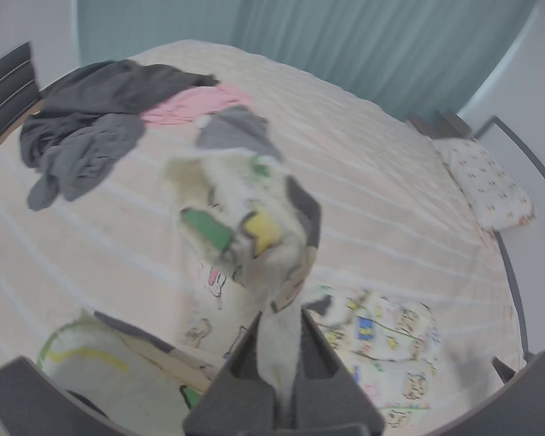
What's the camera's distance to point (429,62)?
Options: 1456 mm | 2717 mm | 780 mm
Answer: 780 mm
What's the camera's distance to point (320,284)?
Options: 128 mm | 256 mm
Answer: 256 mm
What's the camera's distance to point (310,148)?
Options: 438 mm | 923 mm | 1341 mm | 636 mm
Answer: 438 mm
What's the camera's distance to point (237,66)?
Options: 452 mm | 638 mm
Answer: 638 mm
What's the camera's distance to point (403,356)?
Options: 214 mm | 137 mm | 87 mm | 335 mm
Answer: 214 mm
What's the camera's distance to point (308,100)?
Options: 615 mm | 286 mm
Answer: 615 mm
